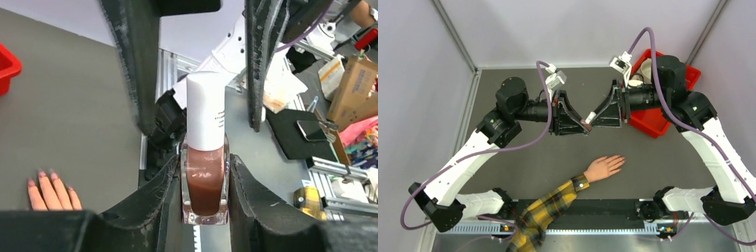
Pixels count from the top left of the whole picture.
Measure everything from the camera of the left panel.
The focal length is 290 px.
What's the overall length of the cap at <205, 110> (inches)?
1.3 inches
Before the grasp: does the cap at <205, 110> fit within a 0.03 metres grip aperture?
Yep
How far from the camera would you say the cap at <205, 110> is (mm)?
113 millimetres
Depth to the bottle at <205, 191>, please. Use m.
0.117 metres
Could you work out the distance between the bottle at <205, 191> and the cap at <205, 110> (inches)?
1.3 inches
